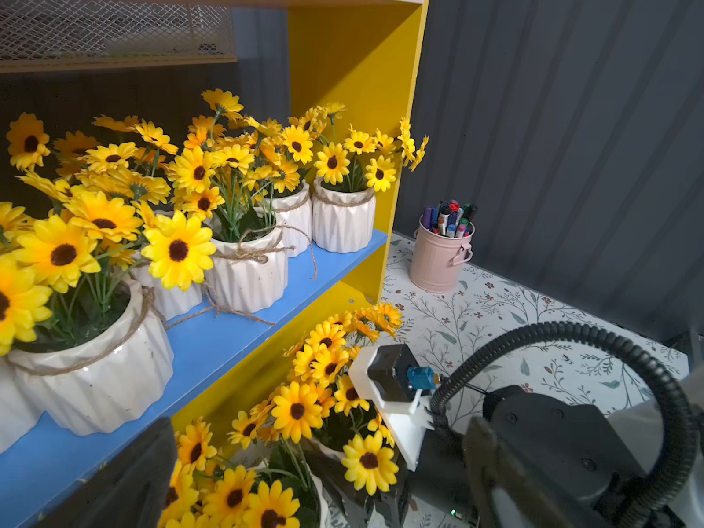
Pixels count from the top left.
**Quick one: lateral offset from the jaws to the blue board at pixel [217, 338]?**
10.1cm left.

**From where this photo was taken, how far away is the blue board at pixel [217, 338]?**
29.3cm.

